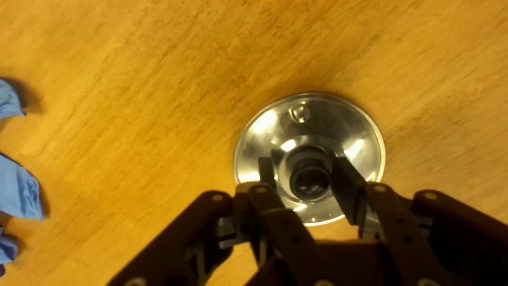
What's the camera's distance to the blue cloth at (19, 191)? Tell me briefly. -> Depth: 205 millimetres.
